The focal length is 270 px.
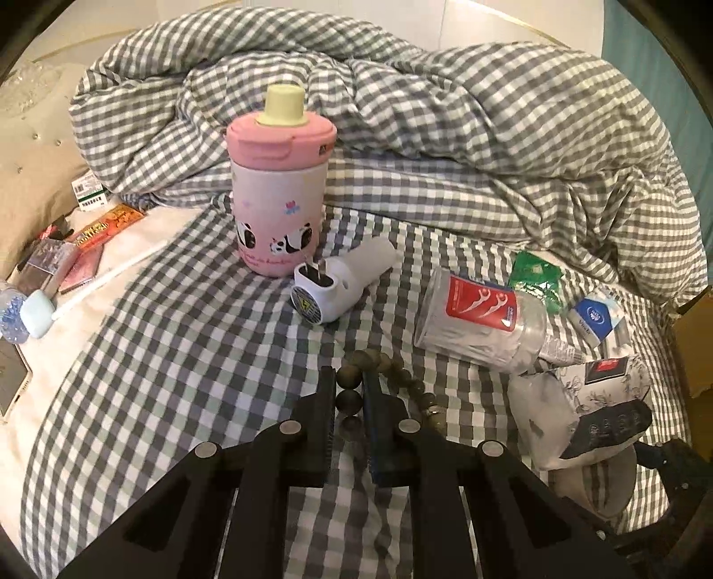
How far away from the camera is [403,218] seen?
0.949 feet

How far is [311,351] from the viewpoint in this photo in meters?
0.182

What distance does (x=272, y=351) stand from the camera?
0.598ft

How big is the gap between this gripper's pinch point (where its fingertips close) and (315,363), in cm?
5.0

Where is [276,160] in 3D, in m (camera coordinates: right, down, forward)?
(-0.046, -0.095, 0.159)

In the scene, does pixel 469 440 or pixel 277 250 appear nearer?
pixel 469 440

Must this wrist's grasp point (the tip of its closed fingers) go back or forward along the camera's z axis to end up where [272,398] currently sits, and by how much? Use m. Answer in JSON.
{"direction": "forward", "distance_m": 0.029}

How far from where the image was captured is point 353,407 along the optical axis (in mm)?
114

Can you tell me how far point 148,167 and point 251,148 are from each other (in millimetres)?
230

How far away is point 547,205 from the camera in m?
0.267

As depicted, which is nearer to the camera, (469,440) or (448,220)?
(469,440)

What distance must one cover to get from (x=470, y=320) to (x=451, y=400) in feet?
0.184

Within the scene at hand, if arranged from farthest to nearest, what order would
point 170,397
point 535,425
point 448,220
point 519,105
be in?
point 448,220
point 519,105
point 170,397
point 535,425

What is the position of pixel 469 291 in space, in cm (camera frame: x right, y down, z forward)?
(7.8, -0.8, 16.2)

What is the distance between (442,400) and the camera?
0.169 meters

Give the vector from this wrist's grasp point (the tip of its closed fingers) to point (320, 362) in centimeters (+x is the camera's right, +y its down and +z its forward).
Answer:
(-1.6, 0.3, 4.6)

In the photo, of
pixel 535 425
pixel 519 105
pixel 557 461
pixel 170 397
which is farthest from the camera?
pixel 519 105

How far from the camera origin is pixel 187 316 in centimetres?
18.9

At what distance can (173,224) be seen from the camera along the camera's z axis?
0.289m

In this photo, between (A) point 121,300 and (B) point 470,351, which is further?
(A) point 121,300

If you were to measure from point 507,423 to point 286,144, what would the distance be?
0.778 feet

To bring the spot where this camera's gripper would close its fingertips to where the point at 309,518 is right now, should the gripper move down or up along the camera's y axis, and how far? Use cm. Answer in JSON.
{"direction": "down", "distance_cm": 7.9}

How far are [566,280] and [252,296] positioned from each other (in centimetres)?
36.0

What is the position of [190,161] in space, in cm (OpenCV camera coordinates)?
(-19.1, -17.6, 26.5)

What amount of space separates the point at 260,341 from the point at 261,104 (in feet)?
0.866

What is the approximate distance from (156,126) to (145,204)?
13.2 cm

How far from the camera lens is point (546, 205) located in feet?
0.877
